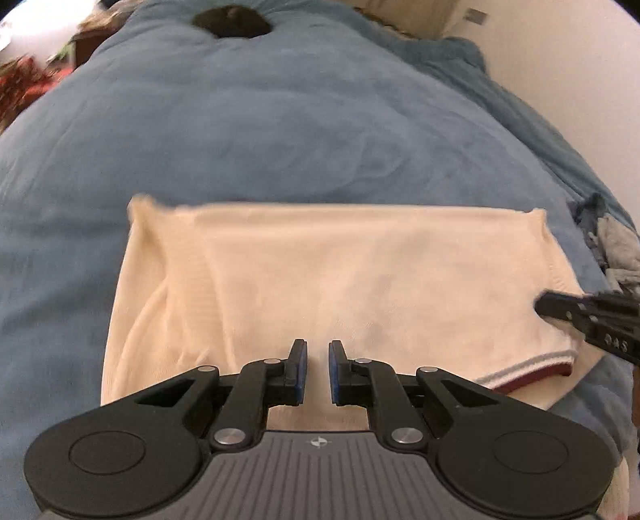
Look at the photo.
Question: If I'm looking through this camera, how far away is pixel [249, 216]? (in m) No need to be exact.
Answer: 0.22

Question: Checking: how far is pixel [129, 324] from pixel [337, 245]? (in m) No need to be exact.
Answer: 0.15

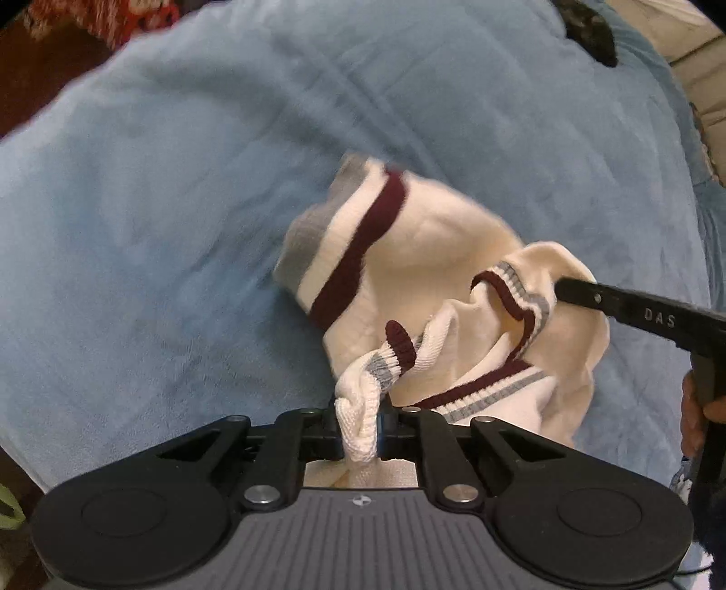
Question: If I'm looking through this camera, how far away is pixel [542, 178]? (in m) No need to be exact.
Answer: 0.31

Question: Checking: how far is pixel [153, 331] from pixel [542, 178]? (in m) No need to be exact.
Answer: 0.37

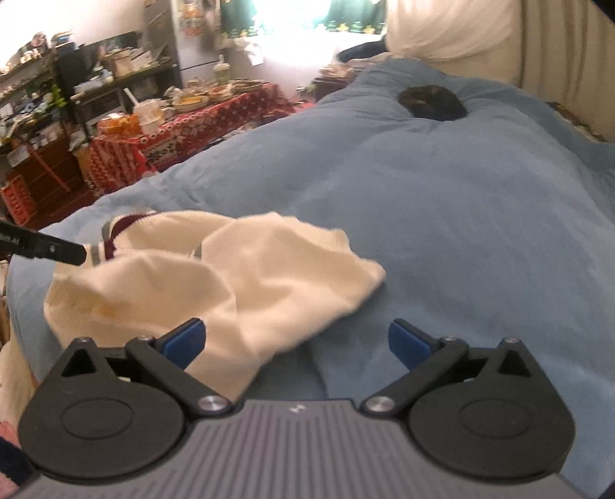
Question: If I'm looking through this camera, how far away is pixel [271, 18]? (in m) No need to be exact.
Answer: 2.27

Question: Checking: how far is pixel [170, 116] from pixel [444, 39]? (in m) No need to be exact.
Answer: 1.65

